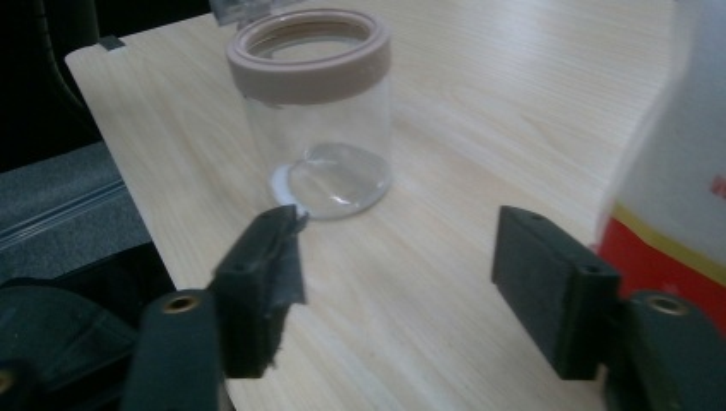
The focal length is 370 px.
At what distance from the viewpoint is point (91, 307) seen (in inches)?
10.95

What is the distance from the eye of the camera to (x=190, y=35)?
450mm

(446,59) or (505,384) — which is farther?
(446,59)

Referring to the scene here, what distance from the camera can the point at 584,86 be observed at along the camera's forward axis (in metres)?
0.306

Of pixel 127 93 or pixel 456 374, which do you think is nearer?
pixel 456 374

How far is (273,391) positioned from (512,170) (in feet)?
0.612

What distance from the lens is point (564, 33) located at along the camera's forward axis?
0.383 m

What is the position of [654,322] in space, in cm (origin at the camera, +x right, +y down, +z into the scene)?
(4.8, 1.9, 6.0)

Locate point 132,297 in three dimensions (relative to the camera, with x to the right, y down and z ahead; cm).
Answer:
(-19.0, 7.6, 30.6)

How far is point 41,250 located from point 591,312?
1525 millimetres

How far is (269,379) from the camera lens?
15.6 centimetres

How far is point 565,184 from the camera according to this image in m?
0.226

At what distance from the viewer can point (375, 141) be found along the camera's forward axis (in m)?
0.202

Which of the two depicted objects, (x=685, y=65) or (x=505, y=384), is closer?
(x=685, y=65)

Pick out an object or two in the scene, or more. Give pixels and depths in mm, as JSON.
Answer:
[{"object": "pouch", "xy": [685, 172], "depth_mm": 101}, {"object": "pinkish collar", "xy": [309, 65], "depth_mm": 154}]

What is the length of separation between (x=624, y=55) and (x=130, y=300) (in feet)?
1.585

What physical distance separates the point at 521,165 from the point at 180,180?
229 millimetres

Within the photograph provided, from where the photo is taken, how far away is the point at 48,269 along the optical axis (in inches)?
43.82
